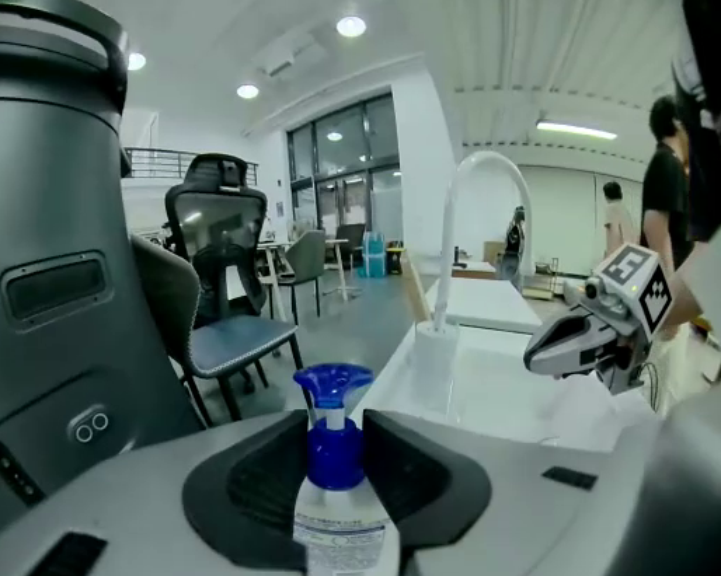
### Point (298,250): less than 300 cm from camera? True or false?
True.

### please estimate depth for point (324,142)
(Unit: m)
5.496 m.

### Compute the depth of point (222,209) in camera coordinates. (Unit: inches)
32.2 in.

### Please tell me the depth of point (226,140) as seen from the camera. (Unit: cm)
480.8 cm.

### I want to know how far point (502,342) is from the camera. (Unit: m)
0.433 m.

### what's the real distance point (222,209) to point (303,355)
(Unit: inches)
41.5 in.

